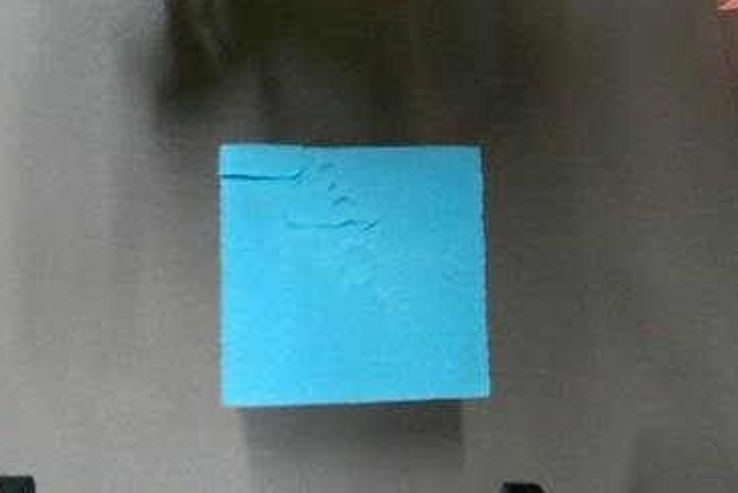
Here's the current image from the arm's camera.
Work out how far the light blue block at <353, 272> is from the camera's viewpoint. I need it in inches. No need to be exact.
roughly 7 in

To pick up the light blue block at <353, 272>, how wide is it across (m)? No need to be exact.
roughly 0.06 m

